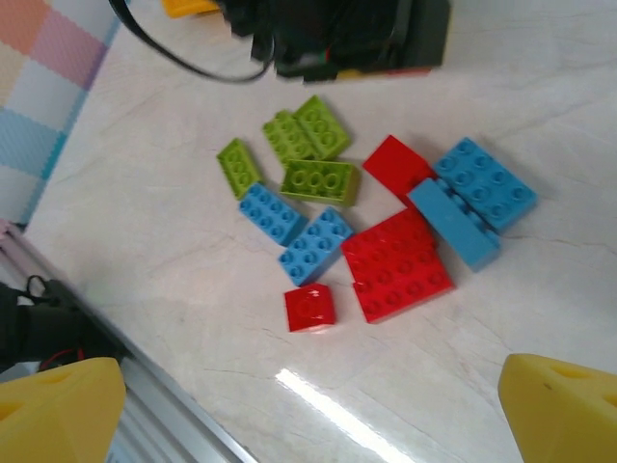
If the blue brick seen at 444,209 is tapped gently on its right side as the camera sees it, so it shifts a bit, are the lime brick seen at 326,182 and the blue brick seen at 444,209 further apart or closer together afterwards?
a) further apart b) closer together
b) closer together
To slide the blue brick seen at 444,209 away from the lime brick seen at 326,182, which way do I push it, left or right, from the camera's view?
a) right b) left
a) right
